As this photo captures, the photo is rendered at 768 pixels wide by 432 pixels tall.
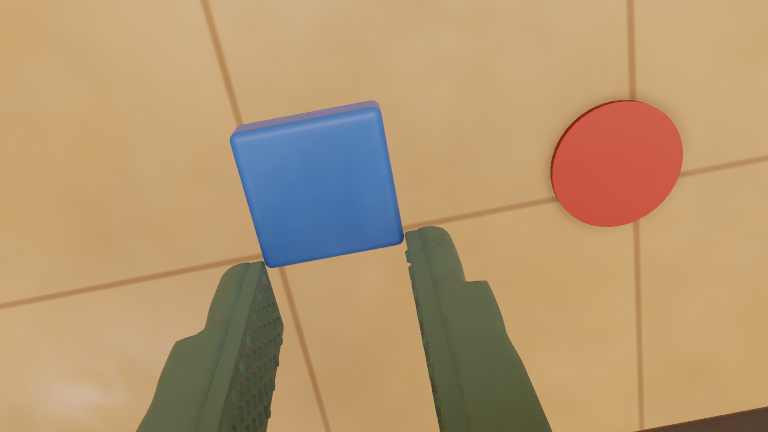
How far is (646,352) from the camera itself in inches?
14.95

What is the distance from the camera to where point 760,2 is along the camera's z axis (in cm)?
30.1

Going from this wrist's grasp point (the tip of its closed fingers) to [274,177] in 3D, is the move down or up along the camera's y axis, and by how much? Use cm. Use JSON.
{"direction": "up", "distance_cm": 2.4}

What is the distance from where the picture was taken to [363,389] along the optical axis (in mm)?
379

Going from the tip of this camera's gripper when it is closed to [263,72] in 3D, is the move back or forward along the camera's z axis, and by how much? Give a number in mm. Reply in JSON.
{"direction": "forward", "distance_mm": 150}

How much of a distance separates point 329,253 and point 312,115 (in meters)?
0.03

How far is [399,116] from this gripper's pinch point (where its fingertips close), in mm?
176

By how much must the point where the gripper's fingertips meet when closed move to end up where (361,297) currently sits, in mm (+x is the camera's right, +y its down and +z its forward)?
(-3, 31, 202)

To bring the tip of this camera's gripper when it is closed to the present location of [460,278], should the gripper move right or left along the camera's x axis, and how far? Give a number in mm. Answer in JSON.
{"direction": "right", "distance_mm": 26}

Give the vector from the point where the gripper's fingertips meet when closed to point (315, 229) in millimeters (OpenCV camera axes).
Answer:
(-6, -13, -9)

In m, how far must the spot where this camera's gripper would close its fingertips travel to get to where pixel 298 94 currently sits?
0.18

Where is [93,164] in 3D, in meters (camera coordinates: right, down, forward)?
(-0.149, -0.026, 0.315)

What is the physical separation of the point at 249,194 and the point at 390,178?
3.2 cm

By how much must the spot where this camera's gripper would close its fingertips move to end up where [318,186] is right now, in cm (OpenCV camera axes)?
(-0.5, -2.2, -1.3)

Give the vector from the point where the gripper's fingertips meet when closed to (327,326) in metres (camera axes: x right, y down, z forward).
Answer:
(-0.023, 0.049, 0.209)

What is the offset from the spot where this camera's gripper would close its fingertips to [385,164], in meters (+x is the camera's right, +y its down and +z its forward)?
(0.011, -0.027, -0.014)

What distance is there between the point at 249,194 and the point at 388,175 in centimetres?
3.2

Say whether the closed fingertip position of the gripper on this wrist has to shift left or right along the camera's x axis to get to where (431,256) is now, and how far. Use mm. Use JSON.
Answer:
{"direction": "right", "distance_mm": 20}

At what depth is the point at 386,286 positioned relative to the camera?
0.35m

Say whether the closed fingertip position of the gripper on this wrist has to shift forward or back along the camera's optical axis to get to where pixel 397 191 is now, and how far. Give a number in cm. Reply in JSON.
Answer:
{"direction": "forward", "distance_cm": 17.8}
